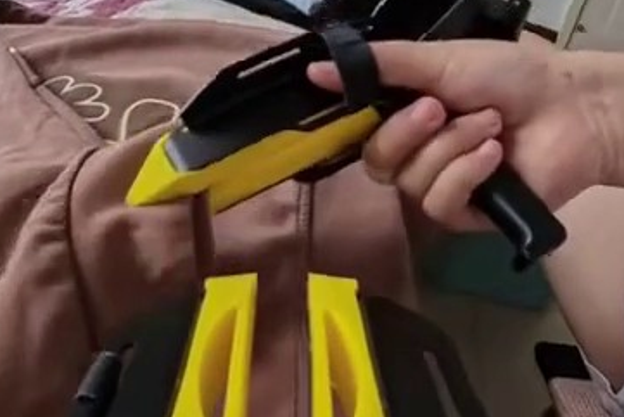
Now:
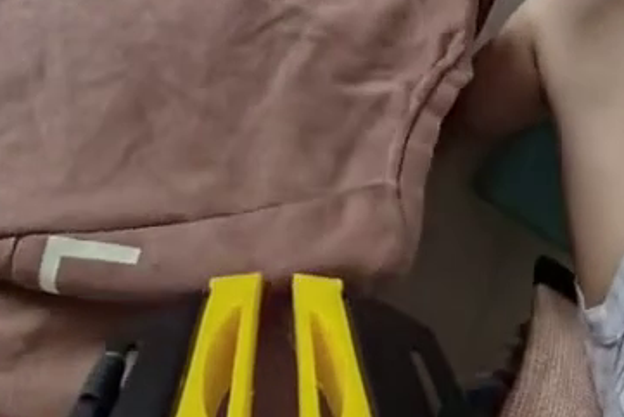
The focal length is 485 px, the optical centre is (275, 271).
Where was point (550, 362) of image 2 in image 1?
out of view
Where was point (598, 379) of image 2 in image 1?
out of view
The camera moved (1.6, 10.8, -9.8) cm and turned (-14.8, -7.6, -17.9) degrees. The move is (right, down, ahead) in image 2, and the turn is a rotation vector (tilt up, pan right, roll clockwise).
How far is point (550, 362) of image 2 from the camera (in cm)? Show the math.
Same point in image 1: out of view, so can't triangulate
Depth ≈ 60.1 cm
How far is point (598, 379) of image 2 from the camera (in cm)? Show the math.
Same point in image 1: out of view, so can't triangulate
Depth ≈ 58.7 cm
